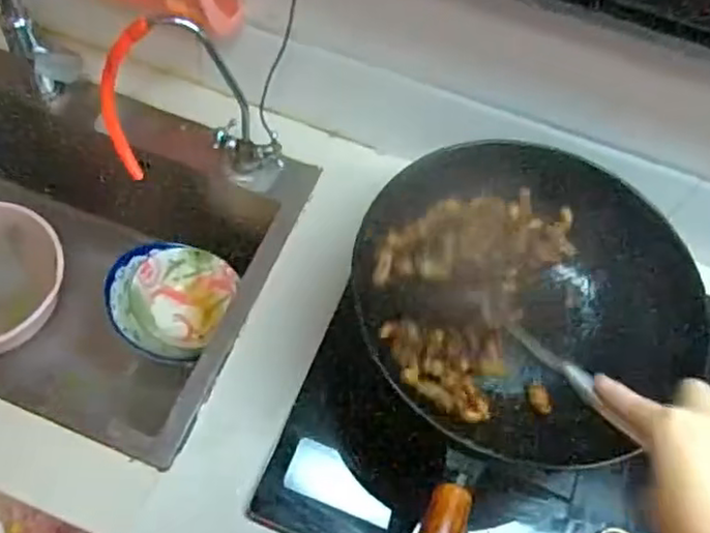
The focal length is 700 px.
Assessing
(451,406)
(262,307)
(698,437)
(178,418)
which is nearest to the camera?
(698,437)

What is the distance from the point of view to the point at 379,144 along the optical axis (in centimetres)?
95.3

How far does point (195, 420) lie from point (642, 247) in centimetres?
49.6

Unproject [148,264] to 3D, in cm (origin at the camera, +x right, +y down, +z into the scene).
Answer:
(-28.3, -0.3, 94.2)

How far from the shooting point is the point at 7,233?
3.168 ft

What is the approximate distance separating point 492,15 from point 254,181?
1.151 ft

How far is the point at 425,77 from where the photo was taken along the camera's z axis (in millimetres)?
890

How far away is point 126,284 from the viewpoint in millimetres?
919

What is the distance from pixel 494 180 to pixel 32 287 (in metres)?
0.652

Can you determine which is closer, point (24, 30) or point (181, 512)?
point (181, 512)

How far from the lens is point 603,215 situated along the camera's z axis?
0.729 metres

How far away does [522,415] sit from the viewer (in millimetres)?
686

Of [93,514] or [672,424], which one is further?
[93,514]

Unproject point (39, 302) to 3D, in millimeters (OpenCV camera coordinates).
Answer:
(-446, 51, 963)

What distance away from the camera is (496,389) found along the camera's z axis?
0.692m

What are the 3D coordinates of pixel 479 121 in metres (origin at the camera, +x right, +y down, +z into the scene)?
(0.162, -0.189, 0.922)

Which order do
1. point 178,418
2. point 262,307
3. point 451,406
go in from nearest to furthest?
1. point 451,406
2. point 178,418
3. point 262,307

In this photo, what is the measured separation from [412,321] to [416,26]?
1.242 feet

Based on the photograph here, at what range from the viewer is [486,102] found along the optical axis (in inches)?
35.59

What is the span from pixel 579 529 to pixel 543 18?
0.565 meters

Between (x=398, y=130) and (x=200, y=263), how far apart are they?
331mm

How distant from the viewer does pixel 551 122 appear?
894 millimetres
